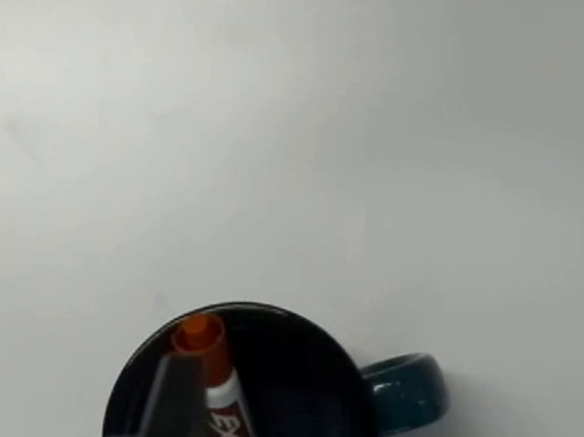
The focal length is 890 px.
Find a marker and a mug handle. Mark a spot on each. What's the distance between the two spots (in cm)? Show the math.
Marker: at (201, 331), depth ≈ 30.5 cm
Mug handle: at (405, 379), depth ≈ 33.6 cm
Offset in the image plane ≈ 7.8 cm
Depth offset = 33.6 - 30.5 = 3.1 cm
Distance = sqrt(offset in the image plane^2 + depth offset^2) = sqrt(7.8^2 + 3.1^2) = 8.4 cm
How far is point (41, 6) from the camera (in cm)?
42.6
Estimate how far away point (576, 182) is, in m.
0.408
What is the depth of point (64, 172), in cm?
42.2
